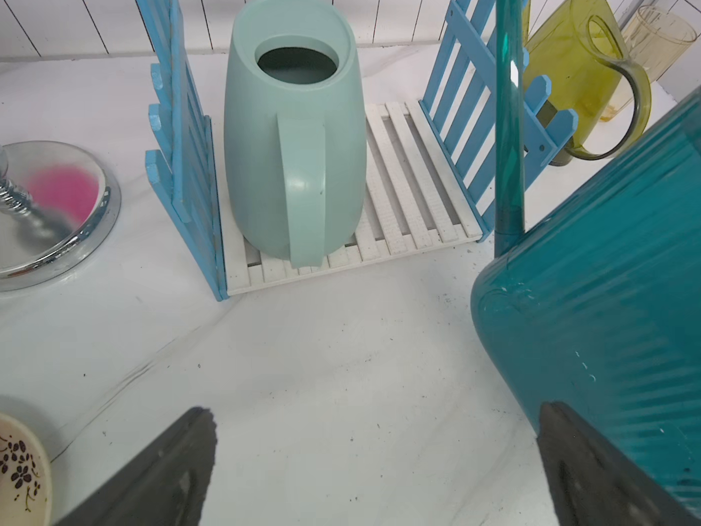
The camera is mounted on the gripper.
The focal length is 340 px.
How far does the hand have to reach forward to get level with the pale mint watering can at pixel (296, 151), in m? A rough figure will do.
Still 0.13 m.

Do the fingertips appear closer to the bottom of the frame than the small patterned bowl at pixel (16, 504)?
No.

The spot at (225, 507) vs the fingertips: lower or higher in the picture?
The spot at (225, 507) is lower in the picture.

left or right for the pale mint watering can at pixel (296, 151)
Hmm, left.

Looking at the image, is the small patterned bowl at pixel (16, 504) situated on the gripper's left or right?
Left, that's it.

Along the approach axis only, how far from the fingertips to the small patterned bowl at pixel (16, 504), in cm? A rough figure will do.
It's 6 cm.

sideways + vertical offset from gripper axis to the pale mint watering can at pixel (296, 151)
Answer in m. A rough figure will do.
Shift 0.04 m left and 0.03 m up.

